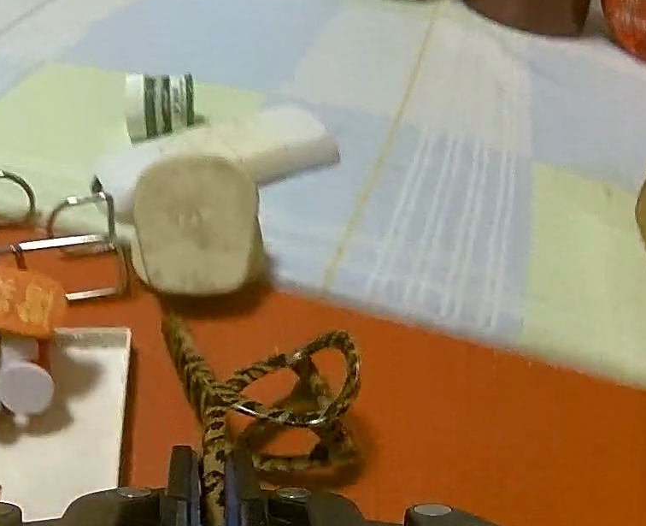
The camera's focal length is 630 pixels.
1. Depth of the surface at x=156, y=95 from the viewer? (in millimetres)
The estimated depth of the surface at x=156, y=95 from the camera is 290mm.
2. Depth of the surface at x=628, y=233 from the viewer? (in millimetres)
The estimated depth of the surface at x=628, y=233 from the camera is 291mm.
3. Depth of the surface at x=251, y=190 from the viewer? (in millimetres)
The estimated depth of the surface at x=251, y=190 from the camera is 221mm.
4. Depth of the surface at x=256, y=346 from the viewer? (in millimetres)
The estimated depth of the surface at x=256, y=346 from the camera is 219mm.
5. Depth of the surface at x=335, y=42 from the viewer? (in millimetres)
The estimated depth of the surface at x=335, y=42 from the camera is 412mm.
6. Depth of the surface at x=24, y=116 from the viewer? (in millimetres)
The estimated depth of the surface at x=24, y=116 from the camera is 317mm.
